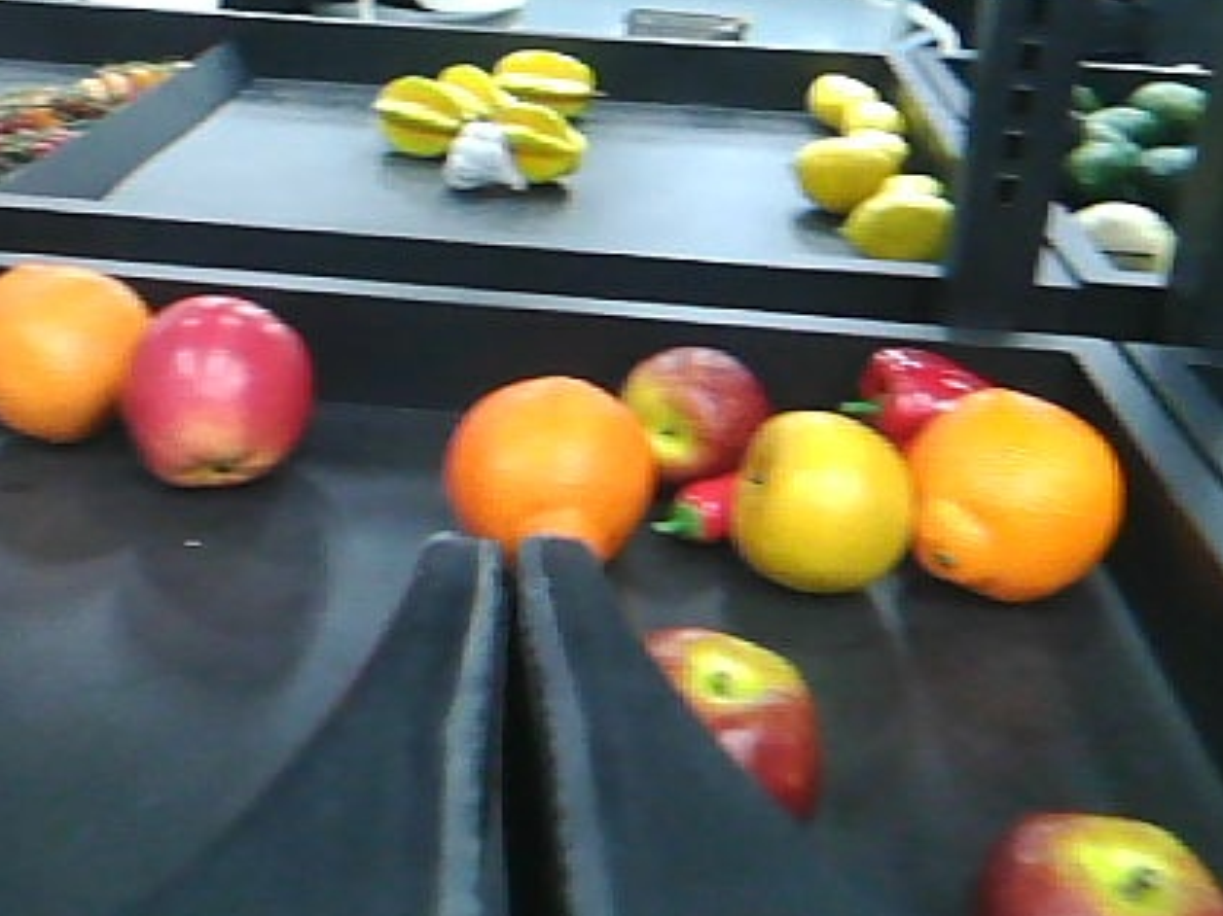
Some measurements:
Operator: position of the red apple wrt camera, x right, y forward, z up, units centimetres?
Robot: [-13.7, 70.7, -4.7]
